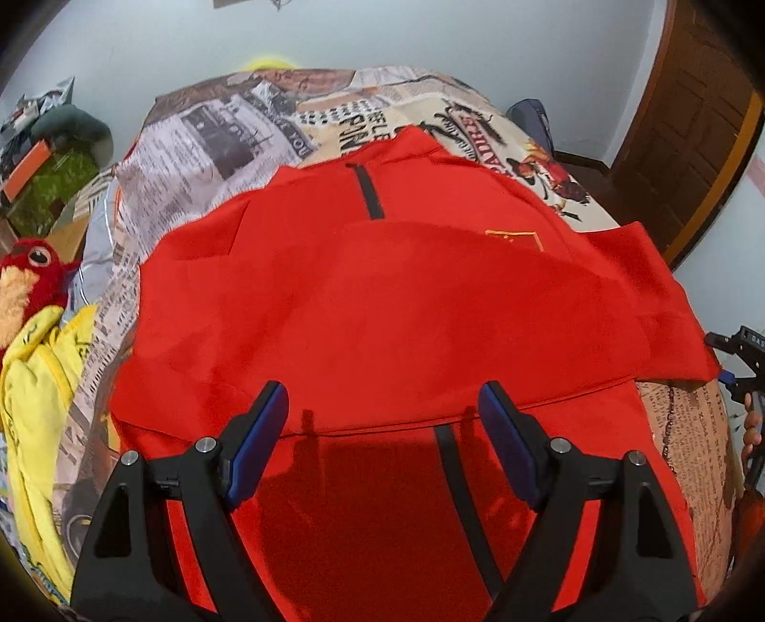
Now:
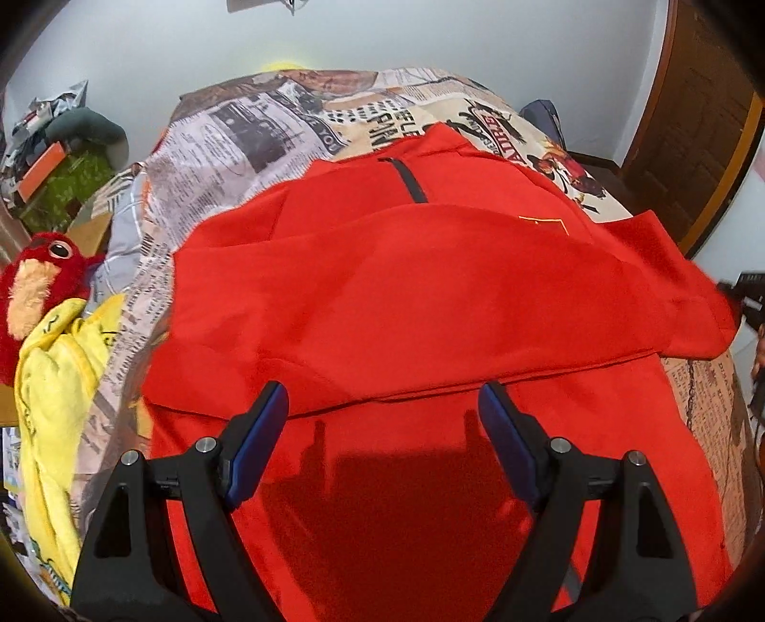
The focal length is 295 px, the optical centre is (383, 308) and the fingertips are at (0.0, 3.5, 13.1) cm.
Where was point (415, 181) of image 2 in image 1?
[376, 191]
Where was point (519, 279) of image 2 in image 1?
[488, 298]
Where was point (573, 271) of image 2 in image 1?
[546, 289]
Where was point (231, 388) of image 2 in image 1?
[189, 408]
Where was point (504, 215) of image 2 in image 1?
[471, 229]
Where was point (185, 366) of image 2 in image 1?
[147, 384]
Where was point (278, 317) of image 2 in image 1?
[236, 336]
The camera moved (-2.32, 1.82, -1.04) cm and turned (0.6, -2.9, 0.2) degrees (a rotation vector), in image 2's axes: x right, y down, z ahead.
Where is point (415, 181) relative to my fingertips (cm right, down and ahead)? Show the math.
In image 1: (376, 191)
Lens distortion: too large to triangulate
Depth ≈ 25.6 cm
Right of the camera ≈ 3.0 cm
Down from the camera ≈ -11.9 cm
From the fingertips = (right, down, depth) - fingertips = (3.0, -11.9, 25.6) - (0.0, 3.5, 13.1) = (3.0, -15.4, 12.5) cm
Would closing now pinch that exact spot? no
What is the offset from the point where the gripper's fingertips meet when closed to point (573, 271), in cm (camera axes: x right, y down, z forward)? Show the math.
In image 1: (546, 289)
Lens distortion: too large to triangulate
Depth ≈ 20.9 cm
Right of the camera ≈ 16.0 cm
Down from the camera ≈ -3.1 cm
From the fingertips = (right, down, depth) - fingertips = (16.0, -3.1, 20.9) - (0.0, 3.5, 13.1) = (16.0, -6.6, 7.8) cm
Would closing now pinch that exact spot? no
